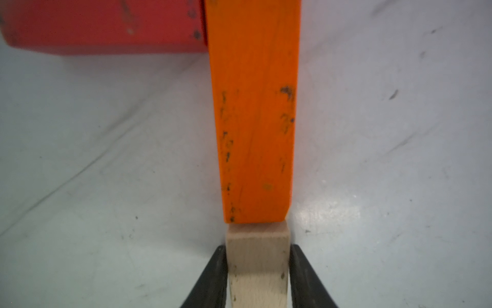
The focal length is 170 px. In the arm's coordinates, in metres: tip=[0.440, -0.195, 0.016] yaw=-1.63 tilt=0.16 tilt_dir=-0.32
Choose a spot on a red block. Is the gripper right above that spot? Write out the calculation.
Red block: pixel (60, 27)
Going straight down, the gripper lands at: (254, 252)
Error right in the picture ≈ -0.057 m
Error up in the picture ≈ 0.096 m
Picture right, in the arm's axes = (cos(yaw), sin(yaw)) = (cos(-1.63), sin(-1.63)) = (-0.059, -0.998)
Picture up, in the arm's axes = (-sin(yaw), cos(yaw)) = (0.998, -0.059)
Move = error right × picture right + error up × picture up = -0.057 × (-0.059, -0.998) + 0.096 × (0.998, -0.059) = (0.099, 0.051) m
New position = tip + move = (0.440, -0.195) + (0.099, 0.051) = (0.539, -0.144) m
Length of the move = √(0.099² + 0.051²) = 0.111 m
Lined up (within 0.02 m)? 0.111 ≥ 0.02, so no
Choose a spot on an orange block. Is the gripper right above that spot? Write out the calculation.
Orange block: pixel (255, 104)
Going straight down, the gripper lands at: (254, 252)
Error right in the picture ≈ 0.000 m
Error up in the picture ≈ 0.075 m
Picture right, in the arm's axes = (cos(yaw), sin(yaw)) = (cos(-1.63), sin(-1.63)) = (-0.059, -0.998)
Picture up, in the arm's axes = (-sin(yaw), cos(yaw)) = (0.998, -0.059)
Move = error right × picture right + error up × picture up = 0.000 × (-0.059, -0.998) + 0.075 × (0.998, -0.059) = (0.075, -0.004) m
New position = tip + move = (0.440, -0.195) + (0.075, -0.004) = (0.515, -0.199) m
Length of the move = √(0.075² + (-0.004)²) = 0.075 m
Lined up (within 0.02 m)? 0.075 ≥ 0.02, so no
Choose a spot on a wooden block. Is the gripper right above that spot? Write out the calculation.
Wooden block: pixel (257, 243)
Going straight down, the gripper lands at: (254, 252)
Error right in the picture ≈ 0.001 m
Error up in the picture ≈ 0.021 m
Picture right, in the arm's axes = (cos(yaw), sin(yaw)) = (cos(-1.63), sin(-1.63)) = (-0.059, -0.998)
Picture up, in the arm's axes = (-sin(yaw), cos(yaw)) = (0.998, -0.059)
Move = error right × picture right + error up × picture up = 0.001 × (-0.059, -0.998) + 0.021 × (0.998, -0.059) = (0.021, -0.002) m
New position = tip + move = (0.440, -0.195) + (0.021, -0.002) = (0.461, -0.197) m
Length of the move = √(0.021² + (-0.002)²) = 0.021 m
Lined up (within 0.02 m)? 0.021 ≥ 0.02, so no
